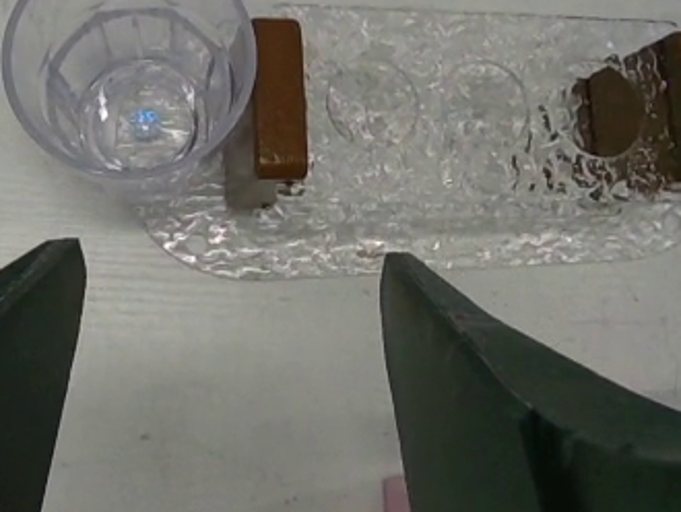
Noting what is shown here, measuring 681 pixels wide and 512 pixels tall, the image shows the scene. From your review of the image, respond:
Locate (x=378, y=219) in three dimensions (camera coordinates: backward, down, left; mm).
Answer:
(-351, -16, -16)

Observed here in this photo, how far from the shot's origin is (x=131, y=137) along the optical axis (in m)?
0.345

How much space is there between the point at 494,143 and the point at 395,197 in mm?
43

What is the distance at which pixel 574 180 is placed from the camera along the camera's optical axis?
1.067 ft

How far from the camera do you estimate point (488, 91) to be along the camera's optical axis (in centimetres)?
32.1

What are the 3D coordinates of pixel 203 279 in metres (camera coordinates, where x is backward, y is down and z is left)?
(-0.350, 0.010, 0.059)

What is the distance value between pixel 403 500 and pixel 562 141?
16.1 cm

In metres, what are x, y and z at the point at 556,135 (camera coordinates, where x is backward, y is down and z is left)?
(-0.326, -0.048, -0.084)

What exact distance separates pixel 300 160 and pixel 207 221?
84mm

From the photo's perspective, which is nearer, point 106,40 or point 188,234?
point 106,40

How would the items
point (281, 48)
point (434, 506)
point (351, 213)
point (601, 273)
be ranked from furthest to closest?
point (601, 273), point (351, 213), point (281, 48), point (434, 506)

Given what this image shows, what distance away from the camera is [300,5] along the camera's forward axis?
0.373 meters

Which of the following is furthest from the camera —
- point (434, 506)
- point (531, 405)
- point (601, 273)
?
point (601, 273)

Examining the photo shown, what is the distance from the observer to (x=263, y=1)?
369 mm

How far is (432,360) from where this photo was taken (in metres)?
0.107

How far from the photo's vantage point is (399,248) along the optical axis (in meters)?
0.375

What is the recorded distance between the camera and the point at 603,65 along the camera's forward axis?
33.3cm

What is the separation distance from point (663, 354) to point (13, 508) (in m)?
0.351

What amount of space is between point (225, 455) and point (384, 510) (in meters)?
0.073

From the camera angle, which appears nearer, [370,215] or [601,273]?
[370,215]

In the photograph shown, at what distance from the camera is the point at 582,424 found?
3.01 inches

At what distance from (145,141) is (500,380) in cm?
28.3

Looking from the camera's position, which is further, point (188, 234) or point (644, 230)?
point (644, 230)
